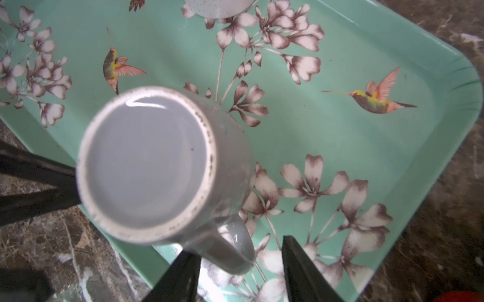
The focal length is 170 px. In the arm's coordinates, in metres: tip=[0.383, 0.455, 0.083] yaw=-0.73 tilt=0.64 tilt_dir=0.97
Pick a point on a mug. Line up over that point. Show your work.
Mug: pixel (165, 169)
Spot straight below the gripper: (246, 220)
Gap right in the picture ≈ -0.023 m
Gap up in the picture ≈ 0.037 m
Picture right, in the arm's axes = (cos(yaw), sin(yaw)) = (cos(-0.73), sin(-0.73)) = (0.745, -0.667)
Picture up, in the arm's axes = (-sin(yaw), cos(yaw)) = (0.667, 0.745)
Move = gap right · picture right + gap up · picture up = -0.023 · (0.745, -0.667) + 0.037 · (0.667, 0.745) = (0.008, 0.043) m
New position = tip + move = (0.383, 0.455) + (0.008, 0.043) = (0.391, 0.498) m
Distance to move = √(0.008² + 0.043²) = 0.044 m
Lined up before the move (within 0.02 m)? 0.044 ≥ 0.02, so no
